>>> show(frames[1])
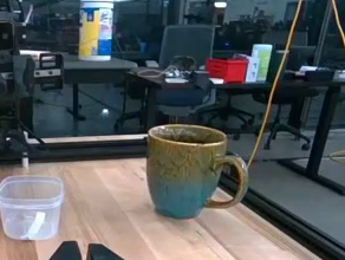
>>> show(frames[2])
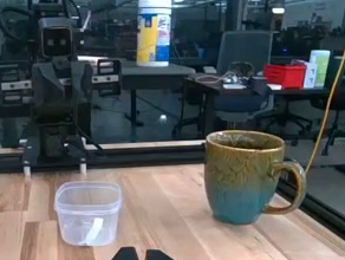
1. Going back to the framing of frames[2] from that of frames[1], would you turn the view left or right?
left
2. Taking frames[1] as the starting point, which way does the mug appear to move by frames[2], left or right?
right
